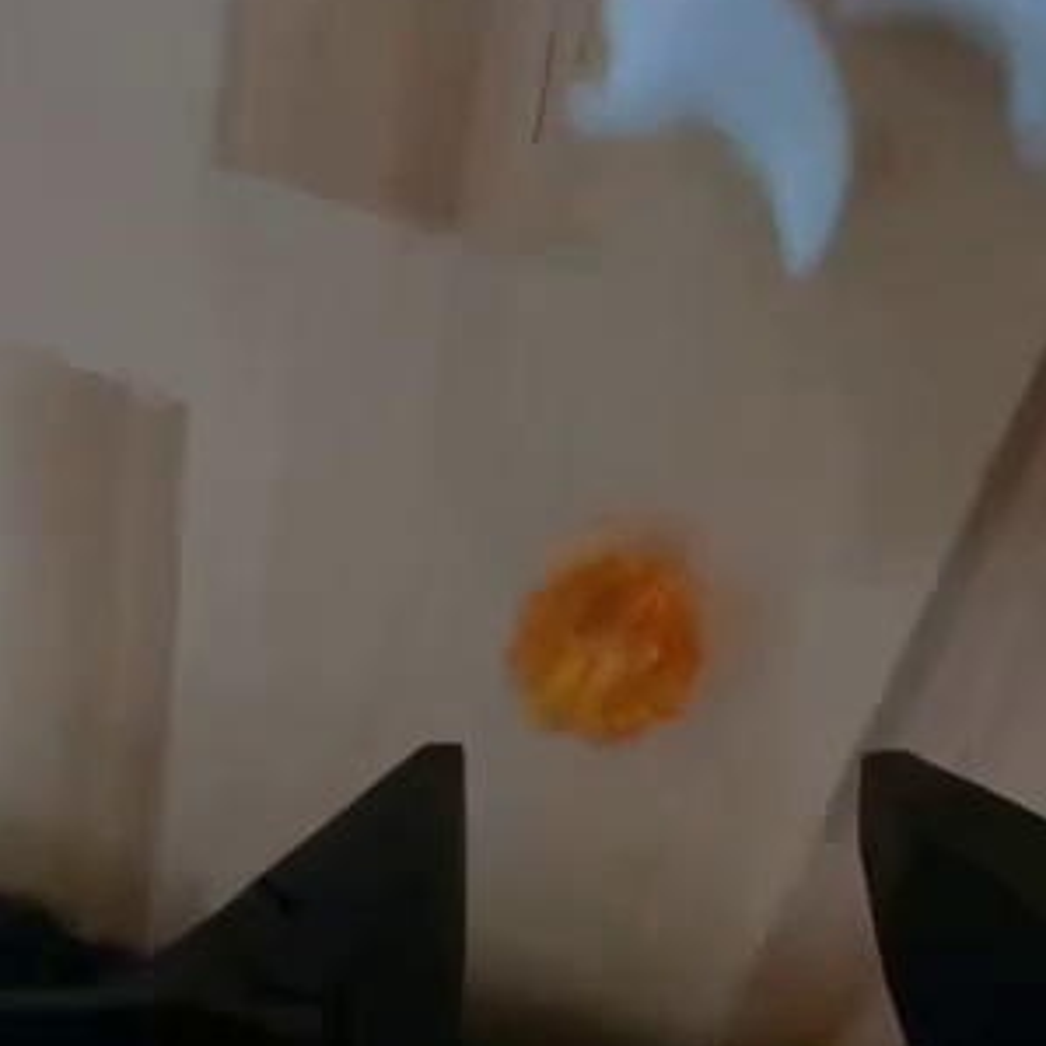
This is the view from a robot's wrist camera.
The small white ghost at (722, 64) is at a depth of 0.110m.
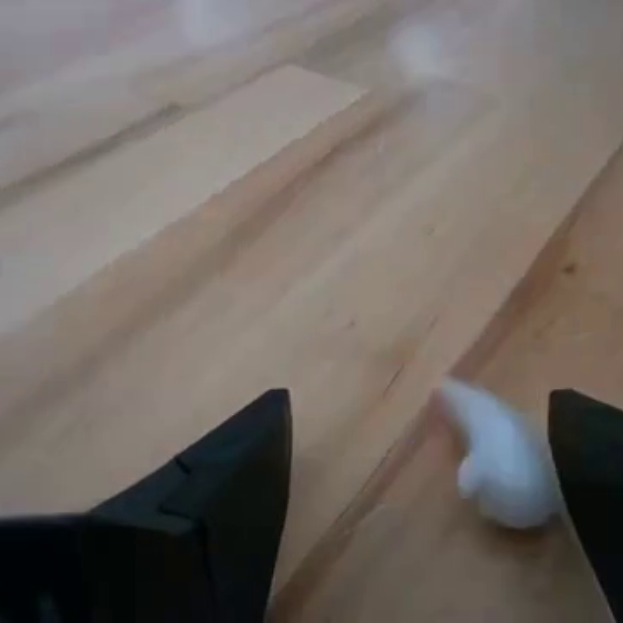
The small white ghost is at a depth of 0.109m.
